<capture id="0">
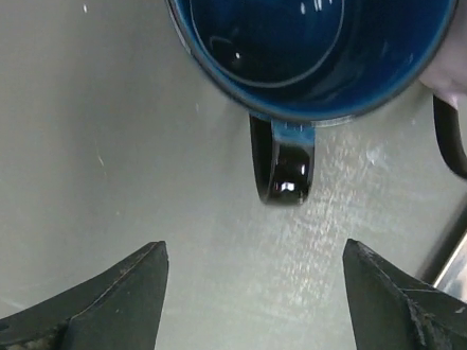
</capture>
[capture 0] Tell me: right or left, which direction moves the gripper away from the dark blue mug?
left
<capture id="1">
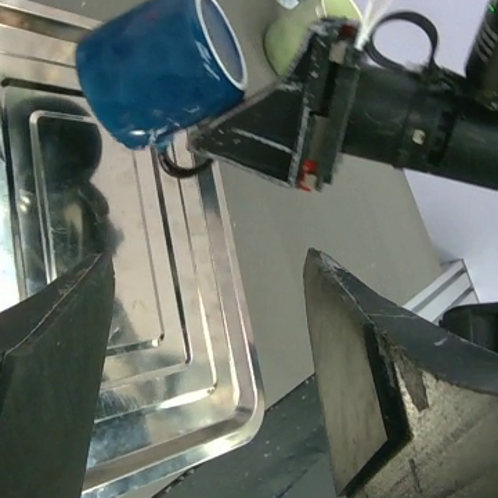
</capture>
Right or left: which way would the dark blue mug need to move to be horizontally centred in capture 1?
right
